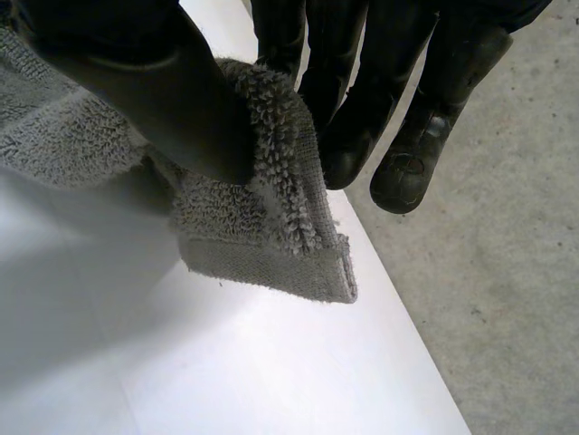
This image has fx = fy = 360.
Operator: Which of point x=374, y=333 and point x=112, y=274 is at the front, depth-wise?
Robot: Point x=112, y=274.
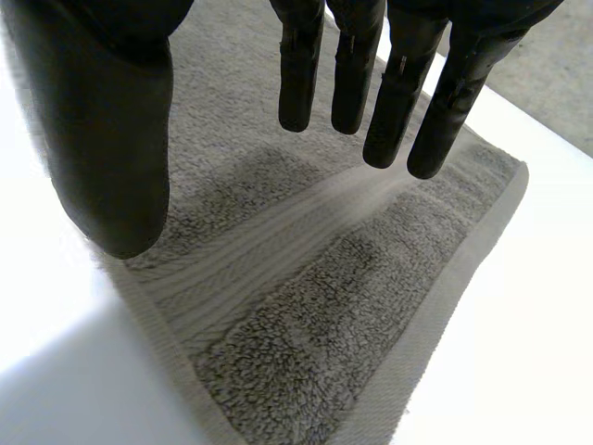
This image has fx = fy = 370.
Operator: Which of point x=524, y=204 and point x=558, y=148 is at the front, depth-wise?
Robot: Point x=524, y=204.
